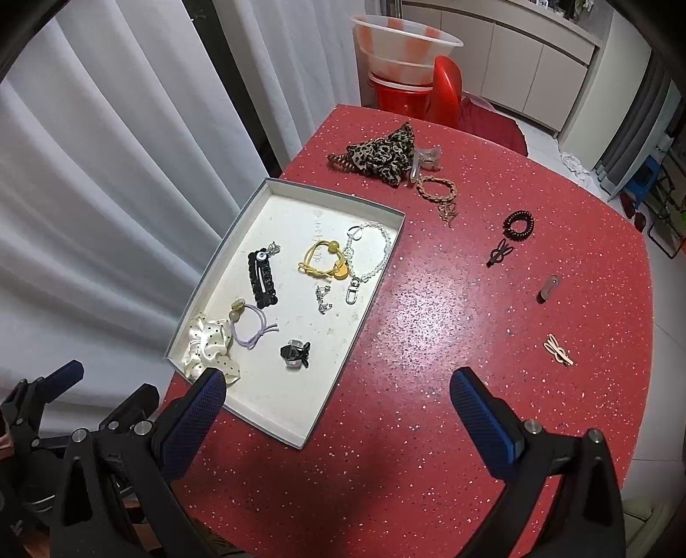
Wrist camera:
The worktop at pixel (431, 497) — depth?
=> 21.6 cm.
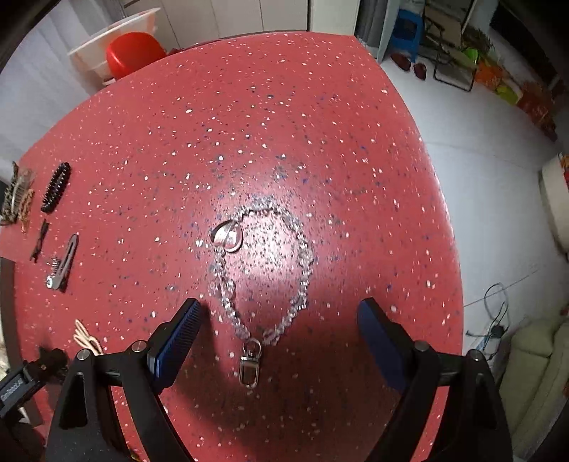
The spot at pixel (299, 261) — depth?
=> 12.6 cm.
